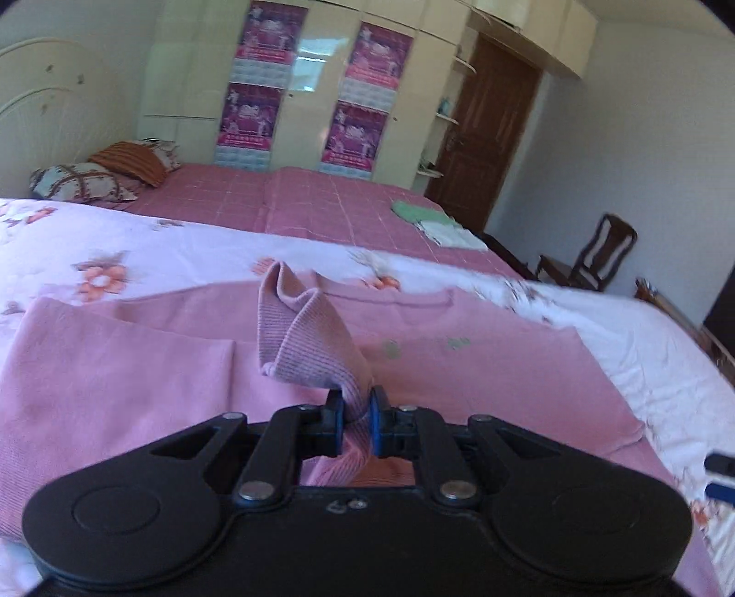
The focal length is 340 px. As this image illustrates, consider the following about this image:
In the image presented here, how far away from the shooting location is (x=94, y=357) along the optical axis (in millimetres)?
178

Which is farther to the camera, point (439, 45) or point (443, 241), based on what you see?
point (439, 45)

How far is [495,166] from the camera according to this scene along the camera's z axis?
2873mm

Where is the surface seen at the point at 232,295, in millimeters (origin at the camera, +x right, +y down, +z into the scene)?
(-108, -14, 279)

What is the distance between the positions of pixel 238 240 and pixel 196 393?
8.59 inches

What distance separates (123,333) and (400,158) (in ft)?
7.94

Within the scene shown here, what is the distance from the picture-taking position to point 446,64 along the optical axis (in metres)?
1.89

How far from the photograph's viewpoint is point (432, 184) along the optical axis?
2.86m

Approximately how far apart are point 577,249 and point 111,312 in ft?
9.38

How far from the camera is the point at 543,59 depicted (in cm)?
206.7

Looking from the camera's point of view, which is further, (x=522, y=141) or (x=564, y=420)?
(x=522, y=141)

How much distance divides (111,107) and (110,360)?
1847 millimetres

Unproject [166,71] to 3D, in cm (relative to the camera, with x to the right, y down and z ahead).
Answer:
(-123.6, -154.1, 152.0)

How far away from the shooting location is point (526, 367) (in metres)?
0.31

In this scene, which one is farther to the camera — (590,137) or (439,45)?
(590,137)

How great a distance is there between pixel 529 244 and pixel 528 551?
3231 mm

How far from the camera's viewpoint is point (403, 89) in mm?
1980

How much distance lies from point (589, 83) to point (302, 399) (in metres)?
3.33

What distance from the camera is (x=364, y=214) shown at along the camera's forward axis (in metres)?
1.33

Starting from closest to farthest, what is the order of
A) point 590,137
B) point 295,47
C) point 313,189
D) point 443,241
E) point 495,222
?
point 443,241
point 313,189
point 295,47
point 590,137
point 495,222

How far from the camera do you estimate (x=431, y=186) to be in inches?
112.87

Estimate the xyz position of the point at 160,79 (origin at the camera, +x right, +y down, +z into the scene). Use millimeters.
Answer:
(-1279, -1501, 1541)

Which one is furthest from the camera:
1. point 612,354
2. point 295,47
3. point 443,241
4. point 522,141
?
point 522,141
